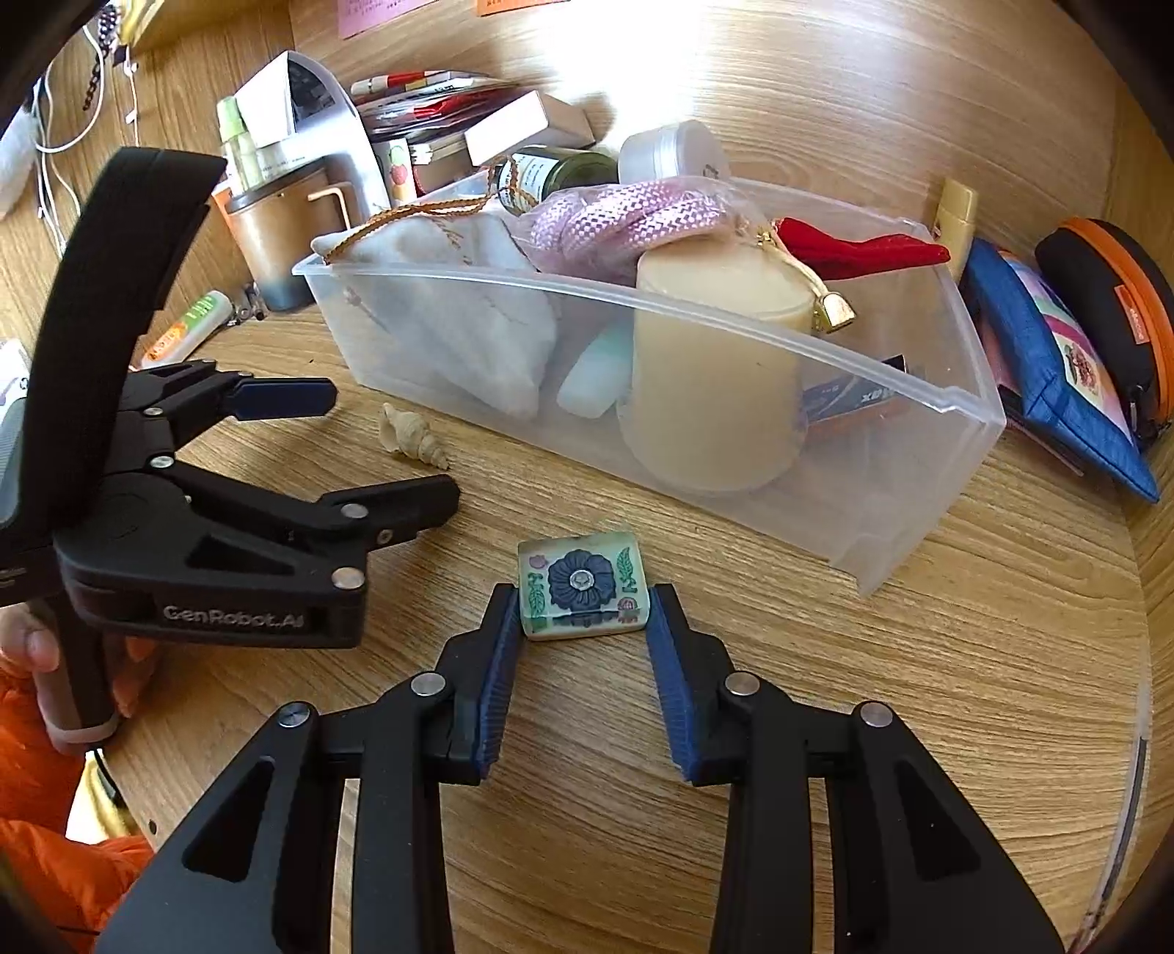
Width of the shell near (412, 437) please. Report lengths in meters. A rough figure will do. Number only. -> 0.02
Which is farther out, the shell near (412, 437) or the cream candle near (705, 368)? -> shell
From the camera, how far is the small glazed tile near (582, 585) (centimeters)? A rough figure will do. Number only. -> 12
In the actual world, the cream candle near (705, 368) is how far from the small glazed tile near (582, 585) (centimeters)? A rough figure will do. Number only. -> 7
